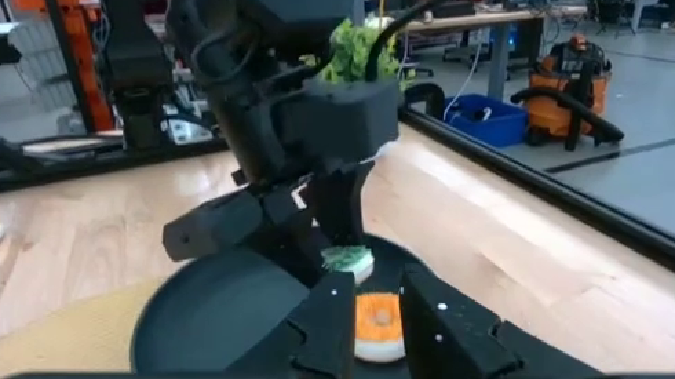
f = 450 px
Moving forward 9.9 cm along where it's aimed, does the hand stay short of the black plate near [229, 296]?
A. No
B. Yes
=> B
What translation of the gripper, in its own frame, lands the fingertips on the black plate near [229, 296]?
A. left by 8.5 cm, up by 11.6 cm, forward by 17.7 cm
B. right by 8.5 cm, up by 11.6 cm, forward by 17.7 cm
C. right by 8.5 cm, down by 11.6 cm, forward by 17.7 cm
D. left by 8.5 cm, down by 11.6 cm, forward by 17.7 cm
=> D
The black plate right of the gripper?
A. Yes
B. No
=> B
